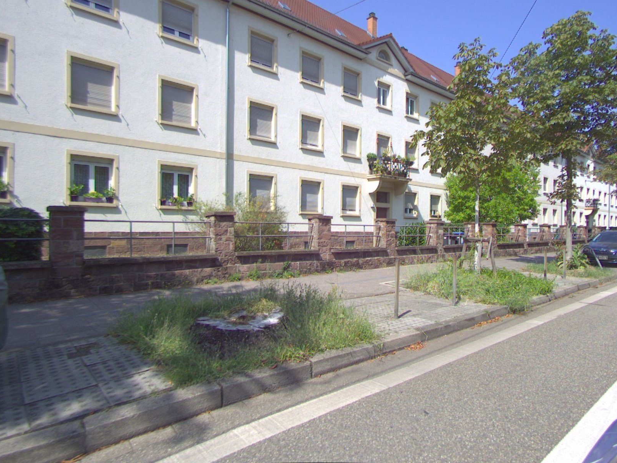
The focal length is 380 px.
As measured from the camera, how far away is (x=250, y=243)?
10.4m

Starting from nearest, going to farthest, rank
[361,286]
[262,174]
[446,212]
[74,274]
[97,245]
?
[74,274] → [361,286] → [97,245] → [262,174] → [446,212]

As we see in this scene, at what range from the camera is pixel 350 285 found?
8.43 metres

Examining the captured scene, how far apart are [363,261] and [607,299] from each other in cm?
607

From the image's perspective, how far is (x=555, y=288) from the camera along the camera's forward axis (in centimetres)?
869

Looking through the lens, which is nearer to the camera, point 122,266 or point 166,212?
point 122,266

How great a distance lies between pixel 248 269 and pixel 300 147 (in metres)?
9.78

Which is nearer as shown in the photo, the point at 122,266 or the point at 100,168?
the point at 122,266

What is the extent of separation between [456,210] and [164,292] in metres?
20.6

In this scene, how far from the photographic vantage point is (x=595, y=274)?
11.2 meters

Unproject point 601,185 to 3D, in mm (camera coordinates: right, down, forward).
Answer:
(38778, -5871, 49265)

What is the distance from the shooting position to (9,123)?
36.9 feet

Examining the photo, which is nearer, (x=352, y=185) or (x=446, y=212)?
(x=352, y=185)

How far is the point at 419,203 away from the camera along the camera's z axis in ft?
78.0

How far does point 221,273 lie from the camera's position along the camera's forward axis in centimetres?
887

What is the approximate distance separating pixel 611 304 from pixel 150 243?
13239 millimetres

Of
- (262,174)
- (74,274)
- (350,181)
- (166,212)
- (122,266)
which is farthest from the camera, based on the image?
(350,181)

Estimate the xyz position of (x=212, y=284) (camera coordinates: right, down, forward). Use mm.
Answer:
(-2067, 1084, 8323)

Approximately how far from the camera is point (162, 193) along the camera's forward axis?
1419 centimetres

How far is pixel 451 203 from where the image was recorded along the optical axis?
2449cm

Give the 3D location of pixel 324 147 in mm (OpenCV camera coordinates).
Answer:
(800, -3971, 18799)

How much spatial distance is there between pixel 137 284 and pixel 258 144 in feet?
32.5

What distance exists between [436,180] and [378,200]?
5.95 meters
